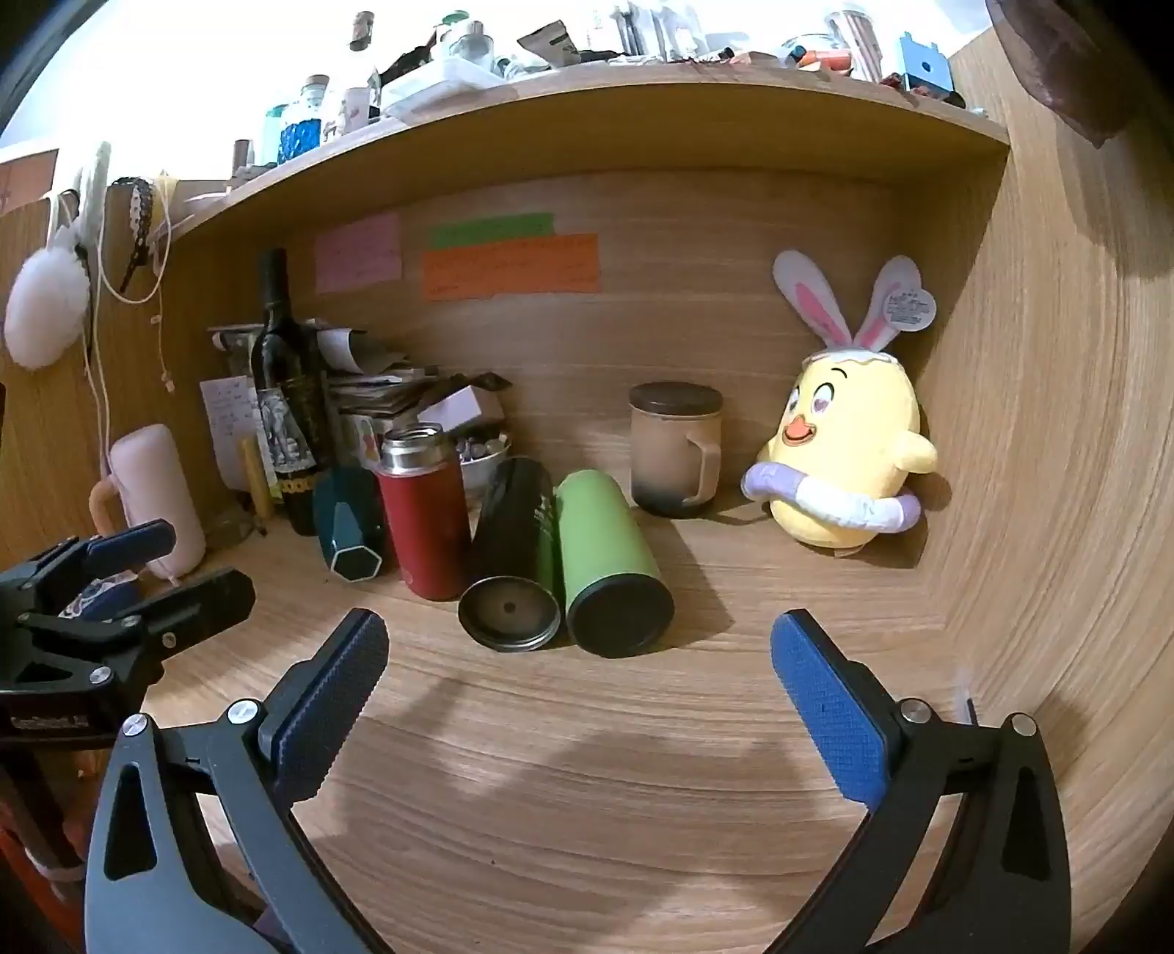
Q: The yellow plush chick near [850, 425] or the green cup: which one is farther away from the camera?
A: The yellow plush chick
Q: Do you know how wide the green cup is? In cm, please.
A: 6.0 centimetres
